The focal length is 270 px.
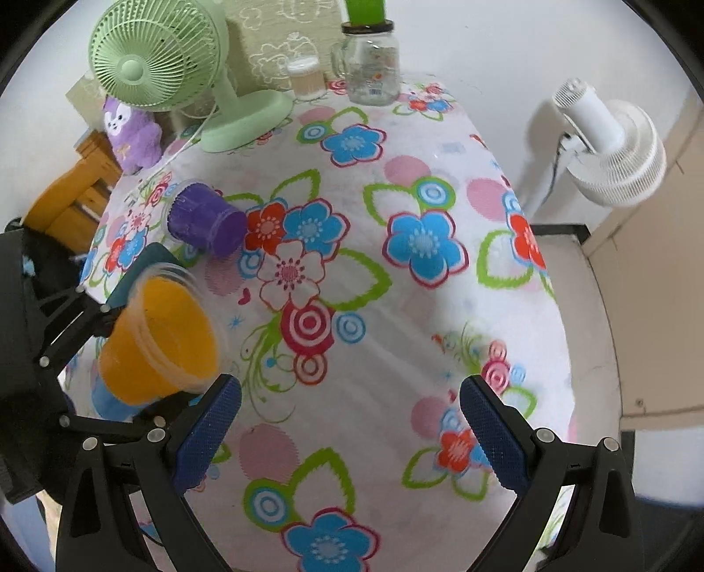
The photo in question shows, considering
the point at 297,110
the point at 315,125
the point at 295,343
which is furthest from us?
the point at 297,110

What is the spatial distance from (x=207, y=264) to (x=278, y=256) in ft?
0.297

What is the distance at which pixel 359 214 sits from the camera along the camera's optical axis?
0.874 ft

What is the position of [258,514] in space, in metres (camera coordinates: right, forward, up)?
(-0.083, 0.179, -0.194)

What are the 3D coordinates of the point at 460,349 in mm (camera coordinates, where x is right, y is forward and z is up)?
(92, 209, -40)

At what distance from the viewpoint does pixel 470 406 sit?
100 mm

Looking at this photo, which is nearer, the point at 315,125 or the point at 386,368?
the point at 386,368

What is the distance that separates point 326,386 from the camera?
0.214 metres

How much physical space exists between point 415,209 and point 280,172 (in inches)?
6.87

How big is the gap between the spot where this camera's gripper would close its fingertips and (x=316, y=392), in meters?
0.098

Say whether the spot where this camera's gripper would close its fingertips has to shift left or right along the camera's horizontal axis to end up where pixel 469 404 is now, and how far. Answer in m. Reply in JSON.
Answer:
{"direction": "right", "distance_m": 0.049}

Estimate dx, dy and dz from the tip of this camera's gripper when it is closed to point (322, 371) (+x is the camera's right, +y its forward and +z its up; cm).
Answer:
(-2.4, 9.0, -2.2)

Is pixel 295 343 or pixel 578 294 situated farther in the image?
pixel 578 294

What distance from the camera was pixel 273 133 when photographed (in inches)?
13.50

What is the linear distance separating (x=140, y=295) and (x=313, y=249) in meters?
0.169

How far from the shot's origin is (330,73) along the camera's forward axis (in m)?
0.370

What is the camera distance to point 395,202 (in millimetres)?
266

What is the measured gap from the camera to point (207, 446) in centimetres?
7.5

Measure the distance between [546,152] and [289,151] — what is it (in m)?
0.720

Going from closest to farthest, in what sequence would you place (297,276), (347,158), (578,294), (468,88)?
(297,276), (347,158), (468,88), (578,294)

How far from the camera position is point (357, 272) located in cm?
24.4

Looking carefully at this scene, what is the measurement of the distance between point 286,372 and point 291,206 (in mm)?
177

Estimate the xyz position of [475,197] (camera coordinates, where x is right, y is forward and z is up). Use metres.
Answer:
(0.137, 0.258, 0.114)

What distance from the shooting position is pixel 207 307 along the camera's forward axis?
25.5 cm

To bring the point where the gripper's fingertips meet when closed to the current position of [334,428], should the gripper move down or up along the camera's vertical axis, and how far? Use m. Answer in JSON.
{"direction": "down", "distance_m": 0.066}

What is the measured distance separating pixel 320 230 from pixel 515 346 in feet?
0.708
